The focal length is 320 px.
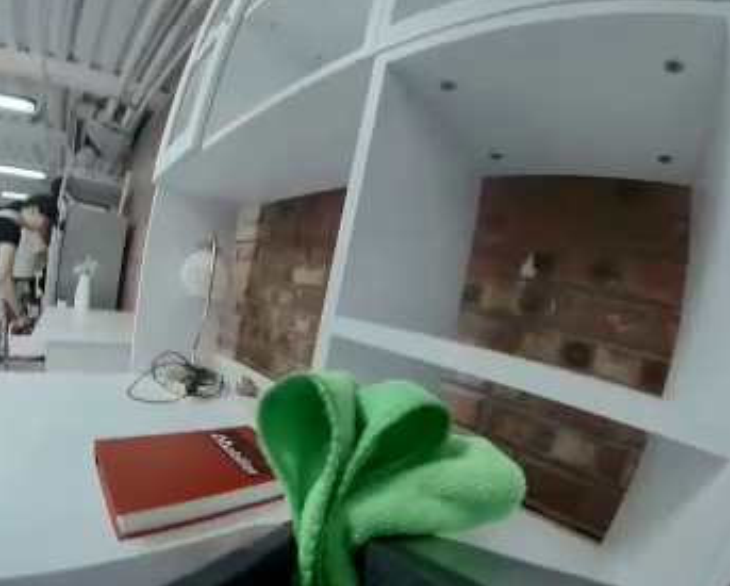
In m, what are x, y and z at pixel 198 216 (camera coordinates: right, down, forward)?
(-0.442, -0.224, 0.818)

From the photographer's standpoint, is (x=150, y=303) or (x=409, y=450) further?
(x=150, y=303)

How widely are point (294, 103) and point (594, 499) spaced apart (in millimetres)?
632

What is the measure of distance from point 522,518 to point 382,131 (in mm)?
439

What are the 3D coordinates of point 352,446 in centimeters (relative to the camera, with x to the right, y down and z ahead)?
(-0.3, 4.6, 9.0)

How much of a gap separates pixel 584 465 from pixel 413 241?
362mm

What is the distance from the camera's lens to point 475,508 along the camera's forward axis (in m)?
0.088

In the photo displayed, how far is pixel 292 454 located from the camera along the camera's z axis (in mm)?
90

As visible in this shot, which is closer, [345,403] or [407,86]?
[345,403]

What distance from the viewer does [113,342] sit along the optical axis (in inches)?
43.44

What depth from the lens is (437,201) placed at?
0.346 meters

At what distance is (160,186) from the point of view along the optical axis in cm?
73.5

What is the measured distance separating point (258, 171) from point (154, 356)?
550 mm

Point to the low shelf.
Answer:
[545, 363]

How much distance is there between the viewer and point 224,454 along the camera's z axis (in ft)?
1.246

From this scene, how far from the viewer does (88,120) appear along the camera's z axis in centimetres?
279.8

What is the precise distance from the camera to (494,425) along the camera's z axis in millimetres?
439

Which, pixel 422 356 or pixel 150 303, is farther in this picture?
pixel 150 303
